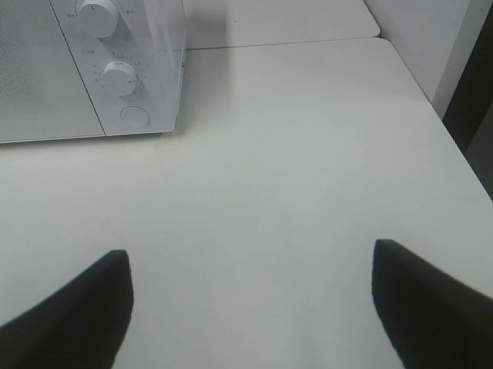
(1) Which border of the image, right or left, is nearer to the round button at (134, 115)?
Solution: Left
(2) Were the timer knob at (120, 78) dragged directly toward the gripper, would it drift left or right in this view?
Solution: Right
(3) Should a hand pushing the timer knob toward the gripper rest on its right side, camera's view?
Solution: No
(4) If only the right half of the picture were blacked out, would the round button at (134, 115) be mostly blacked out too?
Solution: No
